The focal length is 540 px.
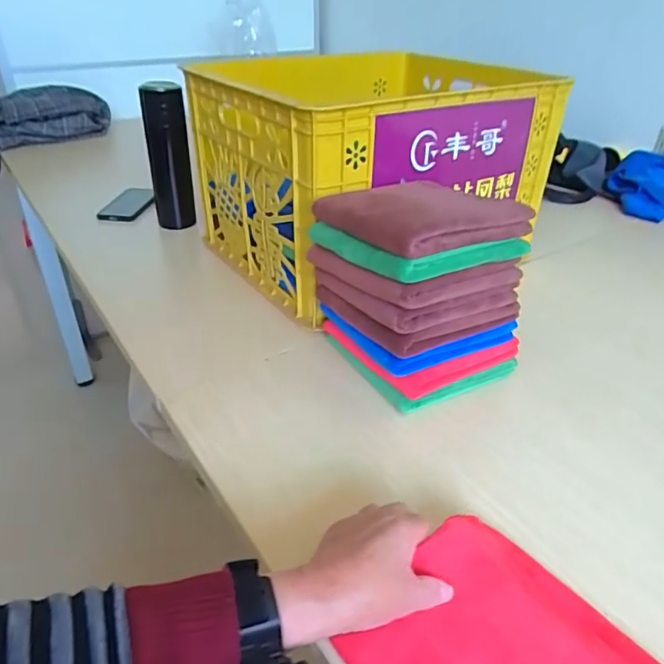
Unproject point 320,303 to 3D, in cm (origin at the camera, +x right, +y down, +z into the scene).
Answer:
(-1.5, -3.7, 69.1)

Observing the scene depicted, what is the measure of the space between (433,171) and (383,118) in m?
0.117

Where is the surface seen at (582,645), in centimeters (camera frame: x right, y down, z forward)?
(17.3, 21.6, 37.0)

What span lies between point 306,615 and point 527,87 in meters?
0.771

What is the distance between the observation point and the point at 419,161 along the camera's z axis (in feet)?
2.258

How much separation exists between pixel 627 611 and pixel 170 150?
1033 mm

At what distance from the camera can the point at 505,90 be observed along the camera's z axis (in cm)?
76.7

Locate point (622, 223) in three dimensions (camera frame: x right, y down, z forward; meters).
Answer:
(0.657, -0.246, 1.213)

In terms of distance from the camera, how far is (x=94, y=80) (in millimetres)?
2050

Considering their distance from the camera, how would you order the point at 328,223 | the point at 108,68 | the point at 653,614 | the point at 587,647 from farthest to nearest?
1. the point at 108,68
2. the point at 328,223
3. the point at 653,614
4. the point at 587,647

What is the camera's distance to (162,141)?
106.4cm

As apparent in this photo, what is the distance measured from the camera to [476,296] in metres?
0.563

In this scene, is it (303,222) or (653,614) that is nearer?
(653,614)

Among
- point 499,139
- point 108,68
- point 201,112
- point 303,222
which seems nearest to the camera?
point 303,222

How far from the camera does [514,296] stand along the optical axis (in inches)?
23.56

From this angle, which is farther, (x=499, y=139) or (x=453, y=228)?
(x=499, y=139)

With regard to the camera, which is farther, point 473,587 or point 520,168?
point 520,168

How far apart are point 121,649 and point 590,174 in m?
1.435

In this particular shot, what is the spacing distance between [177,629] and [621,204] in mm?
1324

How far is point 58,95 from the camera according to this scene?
172.7cm

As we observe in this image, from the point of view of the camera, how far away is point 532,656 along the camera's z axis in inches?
14.26

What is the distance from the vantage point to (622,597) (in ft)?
1.423

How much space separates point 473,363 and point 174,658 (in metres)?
0.424
